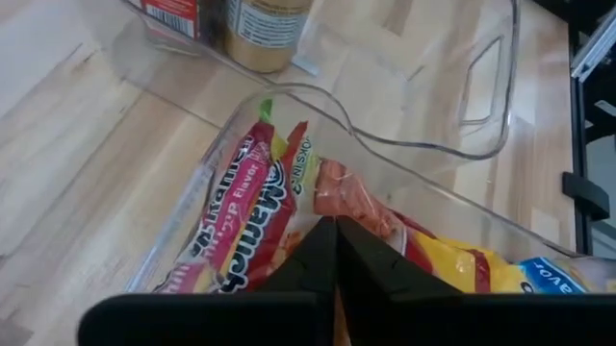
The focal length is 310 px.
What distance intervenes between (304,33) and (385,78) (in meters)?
0.09

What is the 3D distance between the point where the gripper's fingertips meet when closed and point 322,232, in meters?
0.02

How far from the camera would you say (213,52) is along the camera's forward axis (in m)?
0.24

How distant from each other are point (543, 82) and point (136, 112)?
17.57 inches

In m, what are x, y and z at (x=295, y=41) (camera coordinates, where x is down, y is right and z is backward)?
(-0.103, -0.011, -0.238)

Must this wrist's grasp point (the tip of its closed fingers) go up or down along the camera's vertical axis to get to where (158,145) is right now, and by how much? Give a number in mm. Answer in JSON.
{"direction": "up", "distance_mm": 40}

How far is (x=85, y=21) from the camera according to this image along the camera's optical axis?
8.84 inches

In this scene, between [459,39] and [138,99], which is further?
[459,39]

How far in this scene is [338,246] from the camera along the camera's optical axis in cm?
8.8

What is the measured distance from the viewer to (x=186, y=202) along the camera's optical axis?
20.2 centimetres

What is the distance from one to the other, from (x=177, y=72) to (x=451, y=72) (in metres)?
0.27

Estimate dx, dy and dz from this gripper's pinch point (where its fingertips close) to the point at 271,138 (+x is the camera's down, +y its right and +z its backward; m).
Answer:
(-0.034, -0.025, -0.013)

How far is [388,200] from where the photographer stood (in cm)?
25.0

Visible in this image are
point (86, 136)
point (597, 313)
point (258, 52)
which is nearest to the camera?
point (597, 313)

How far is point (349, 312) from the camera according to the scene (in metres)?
0.09

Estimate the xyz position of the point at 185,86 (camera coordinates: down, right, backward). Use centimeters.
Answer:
(-6.6, -9.3, -23.0)

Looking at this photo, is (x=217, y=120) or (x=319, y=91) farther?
(x=319, y=91)

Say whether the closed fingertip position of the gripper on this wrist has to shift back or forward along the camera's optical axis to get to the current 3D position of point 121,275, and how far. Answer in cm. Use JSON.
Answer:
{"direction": "forward", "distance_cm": 6.7}

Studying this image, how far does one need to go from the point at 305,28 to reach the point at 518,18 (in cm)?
31.3

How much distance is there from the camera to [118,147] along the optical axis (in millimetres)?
201

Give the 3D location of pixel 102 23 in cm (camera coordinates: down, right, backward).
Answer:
(-11.3, -15.4, -22.9)

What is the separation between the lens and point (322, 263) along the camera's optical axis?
0.229 ft

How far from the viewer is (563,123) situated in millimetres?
362

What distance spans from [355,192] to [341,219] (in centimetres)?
1.3

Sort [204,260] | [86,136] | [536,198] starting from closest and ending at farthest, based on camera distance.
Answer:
[204,260] < [86,136] < [536,198]

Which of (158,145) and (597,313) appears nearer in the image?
(597,313)

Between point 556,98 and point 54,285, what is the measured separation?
0.51 m
